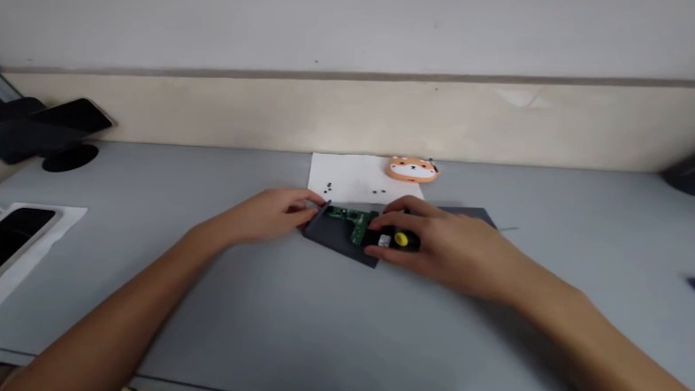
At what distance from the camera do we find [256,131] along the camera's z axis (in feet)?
1.42

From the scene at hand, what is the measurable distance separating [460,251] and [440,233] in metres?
0.02

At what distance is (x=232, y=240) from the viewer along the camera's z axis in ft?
0.92

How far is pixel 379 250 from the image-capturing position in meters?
0.33

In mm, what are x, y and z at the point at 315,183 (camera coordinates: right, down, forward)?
(-50, -23, 427)

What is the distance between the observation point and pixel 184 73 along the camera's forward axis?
1.015 feet

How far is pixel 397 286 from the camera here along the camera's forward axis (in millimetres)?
348

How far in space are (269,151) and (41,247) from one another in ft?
1.18

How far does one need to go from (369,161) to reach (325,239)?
188 mm

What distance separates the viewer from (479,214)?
404 millimetres

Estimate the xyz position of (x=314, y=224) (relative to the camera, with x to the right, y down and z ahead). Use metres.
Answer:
(-0.044, 0.048, 0.378)

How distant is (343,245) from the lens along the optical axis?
1.217 feet

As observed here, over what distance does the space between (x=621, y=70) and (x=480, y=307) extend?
142.1cm

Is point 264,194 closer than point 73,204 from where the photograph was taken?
Yes

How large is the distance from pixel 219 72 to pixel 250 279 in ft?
1.17

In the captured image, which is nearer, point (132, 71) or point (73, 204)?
point (132, 71)

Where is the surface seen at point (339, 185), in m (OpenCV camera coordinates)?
(-0.014, -0.021, 0.434)

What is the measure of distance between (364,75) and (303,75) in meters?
0.08

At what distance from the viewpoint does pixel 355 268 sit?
357mm

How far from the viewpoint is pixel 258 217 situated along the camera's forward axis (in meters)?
0.30
